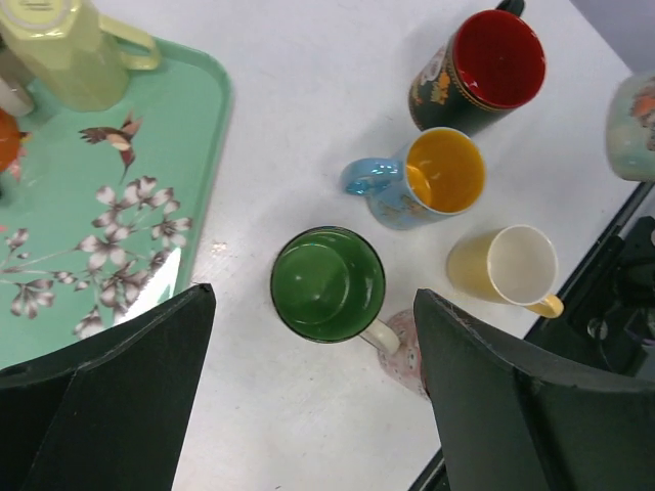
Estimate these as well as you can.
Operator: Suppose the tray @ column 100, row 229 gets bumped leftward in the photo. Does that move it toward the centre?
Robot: No.
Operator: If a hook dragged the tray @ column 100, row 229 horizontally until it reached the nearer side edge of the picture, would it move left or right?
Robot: Left.
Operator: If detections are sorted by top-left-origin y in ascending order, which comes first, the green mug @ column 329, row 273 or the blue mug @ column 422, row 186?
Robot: The blue mug.
